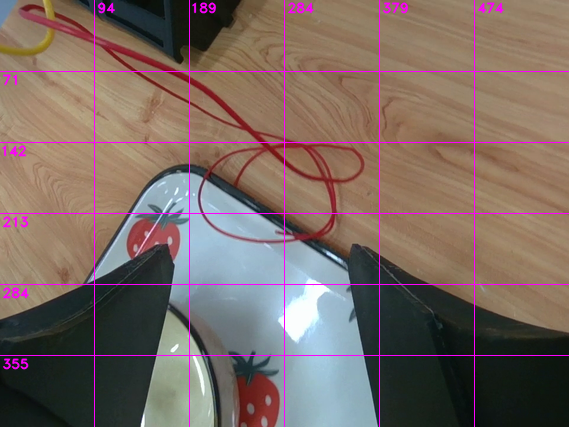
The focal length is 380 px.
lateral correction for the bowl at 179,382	left
